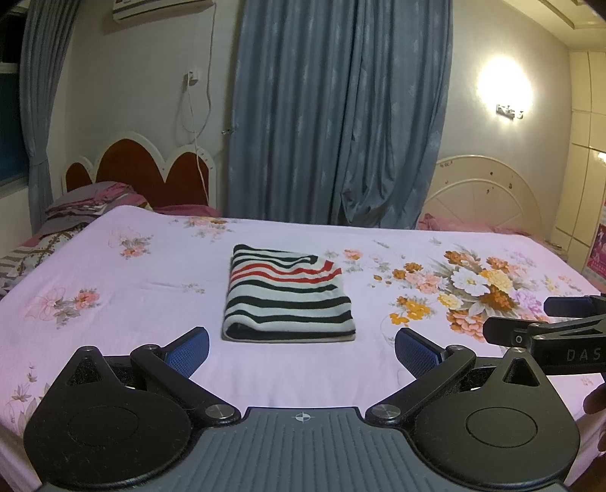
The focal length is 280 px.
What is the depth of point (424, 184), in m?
1.756
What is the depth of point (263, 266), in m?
0.552
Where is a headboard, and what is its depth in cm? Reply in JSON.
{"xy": [470, 188], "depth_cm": 191.8}
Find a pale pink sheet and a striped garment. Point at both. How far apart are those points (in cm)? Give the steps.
Pale pink sheet: at (139, 277), depth ≈ 53.6 cm
Striped garment: at (283, 296), depth ≈ 47.9 cm
Gap in the image plane ≈ 31.8 cm
Depth gap = 53.6 − 47.9 = 5.7 cm
Total distance = √(gap in the image plane² + depth gap²) = √(31.8² + 5.7²) = 32.3 cm
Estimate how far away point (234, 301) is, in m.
0.451
